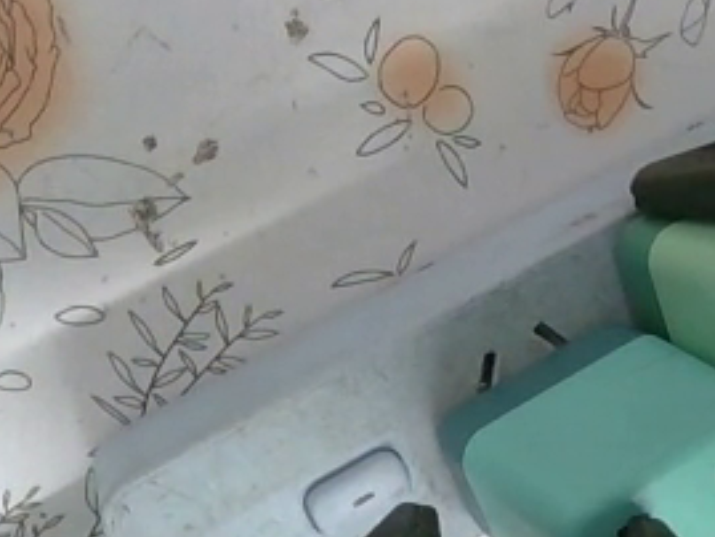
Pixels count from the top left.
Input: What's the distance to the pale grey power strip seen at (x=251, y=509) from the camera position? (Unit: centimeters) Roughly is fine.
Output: 17 cm
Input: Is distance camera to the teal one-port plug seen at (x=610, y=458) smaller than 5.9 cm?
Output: No
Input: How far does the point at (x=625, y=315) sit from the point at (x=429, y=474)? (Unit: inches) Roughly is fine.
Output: 2 in
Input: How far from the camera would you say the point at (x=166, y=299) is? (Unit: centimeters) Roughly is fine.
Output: 19 cm
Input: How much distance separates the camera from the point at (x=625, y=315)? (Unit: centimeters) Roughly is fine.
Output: 19 cm
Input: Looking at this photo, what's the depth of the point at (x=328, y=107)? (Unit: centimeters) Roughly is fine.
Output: 19 cm
